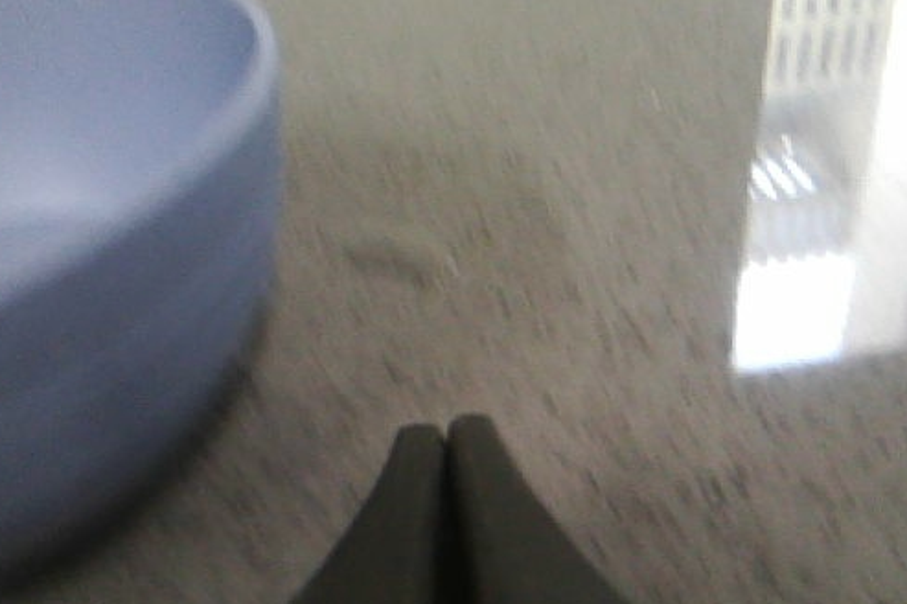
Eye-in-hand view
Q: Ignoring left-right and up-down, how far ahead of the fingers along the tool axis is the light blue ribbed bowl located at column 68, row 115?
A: approximately 124 millimeters
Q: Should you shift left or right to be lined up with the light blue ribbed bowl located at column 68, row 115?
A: left
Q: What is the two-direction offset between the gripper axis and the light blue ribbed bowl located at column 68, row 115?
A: left 93 millimeters, up 22 millimeters
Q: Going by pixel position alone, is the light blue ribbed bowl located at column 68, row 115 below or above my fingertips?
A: above
